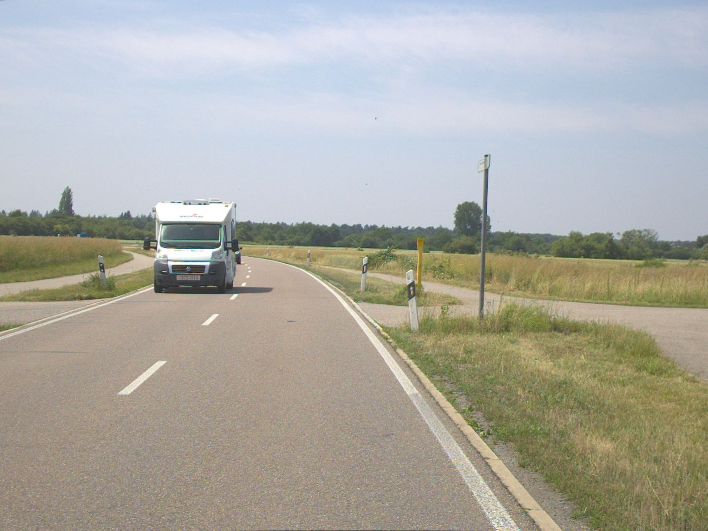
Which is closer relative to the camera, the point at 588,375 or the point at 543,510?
the point at 543,510

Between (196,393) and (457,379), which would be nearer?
(196,393)

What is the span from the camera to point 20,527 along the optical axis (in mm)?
7975

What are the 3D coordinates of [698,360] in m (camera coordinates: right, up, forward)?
(4.78, -1.31, 21.11)

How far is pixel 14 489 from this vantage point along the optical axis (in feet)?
30.4

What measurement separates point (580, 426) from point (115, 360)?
762 cm

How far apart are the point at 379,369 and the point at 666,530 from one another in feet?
32.3

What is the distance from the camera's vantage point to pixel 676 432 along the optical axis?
12.5 meters

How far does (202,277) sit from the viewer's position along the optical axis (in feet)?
143

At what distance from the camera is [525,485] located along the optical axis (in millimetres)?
9780

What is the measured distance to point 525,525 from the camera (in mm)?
8189

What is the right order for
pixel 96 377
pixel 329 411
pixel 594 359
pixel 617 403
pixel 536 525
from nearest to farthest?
pixel 536 525 → pixel 329 411 → pixel 617 403 → pixel 96 377 → pixel 594 359

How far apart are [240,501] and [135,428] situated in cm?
353

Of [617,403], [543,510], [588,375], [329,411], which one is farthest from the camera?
[588,375]

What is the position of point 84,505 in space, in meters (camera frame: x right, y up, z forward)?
(-1.52, -1.35, 8.56)

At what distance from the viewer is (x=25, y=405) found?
1399 cm

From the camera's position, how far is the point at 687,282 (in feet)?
153

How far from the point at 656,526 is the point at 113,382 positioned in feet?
29.1

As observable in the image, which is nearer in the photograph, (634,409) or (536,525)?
(536,525)

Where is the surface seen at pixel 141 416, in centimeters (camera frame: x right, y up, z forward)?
(-182, -128, 1299)

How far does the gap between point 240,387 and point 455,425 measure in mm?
3551

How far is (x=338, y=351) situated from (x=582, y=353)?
11.0 feet

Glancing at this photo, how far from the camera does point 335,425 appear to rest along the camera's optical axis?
490 inches
